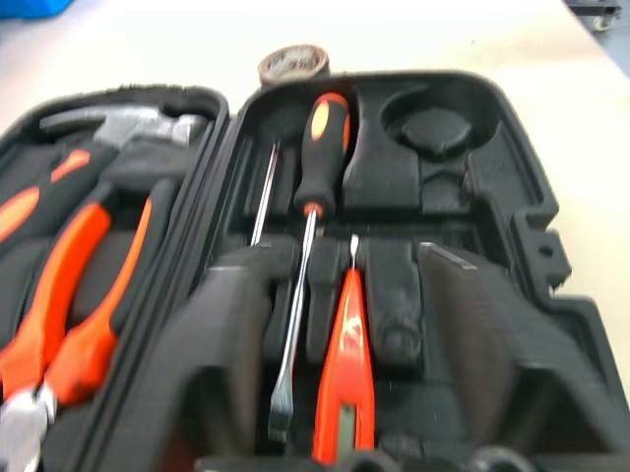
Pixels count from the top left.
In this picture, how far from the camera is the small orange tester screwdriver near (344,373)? 0.123 m, roughly.
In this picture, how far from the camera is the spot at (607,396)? 0.063 m, roughly.
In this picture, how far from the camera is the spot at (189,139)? 0.215 m, roughly.
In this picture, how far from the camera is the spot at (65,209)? 0.191 m, roughly.
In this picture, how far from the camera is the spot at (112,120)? 0.232 m, roughly.
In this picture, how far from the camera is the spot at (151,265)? 0.157 m, roughly.
